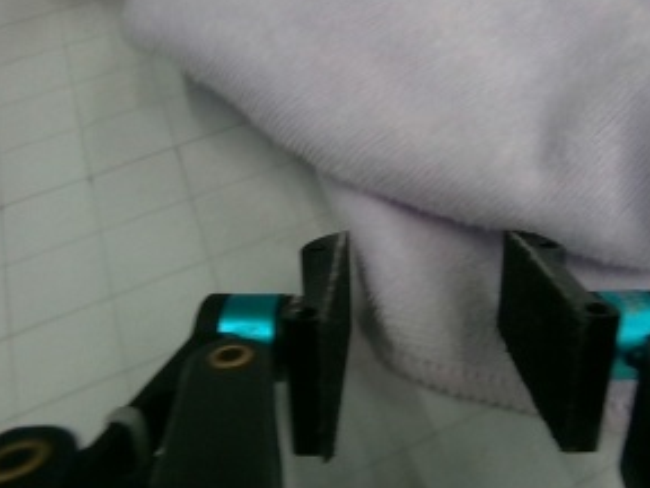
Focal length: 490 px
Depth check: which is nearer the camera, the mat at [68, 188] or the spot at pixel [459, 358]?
Pretty sure it's the spot at pixel [459, 358].
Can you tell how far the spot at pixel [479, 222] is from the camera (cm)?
Roughly 9.8 cm from the viewpoint.
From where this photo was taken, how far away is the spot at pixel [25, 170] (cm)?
Depth: 14.5 cm.
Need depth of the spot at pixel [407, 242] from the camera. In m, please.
Estimated at 0.100 m.
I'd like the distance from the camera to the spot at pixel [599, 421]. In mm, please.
Depth: 66 mm.
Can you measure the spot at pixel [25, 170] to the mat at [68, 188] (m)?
They're about 0.016 m apart.
